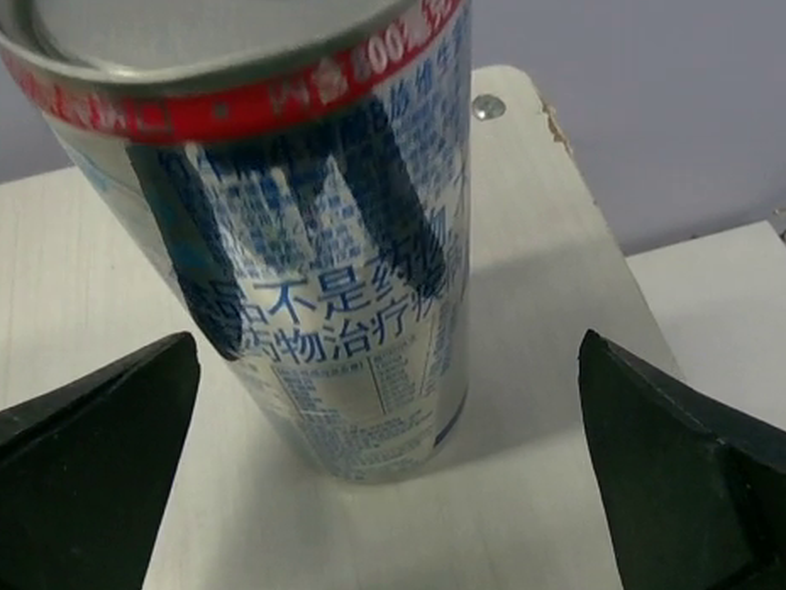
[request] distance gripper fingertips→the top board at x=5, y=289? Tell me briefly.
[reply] 5.2 inches.
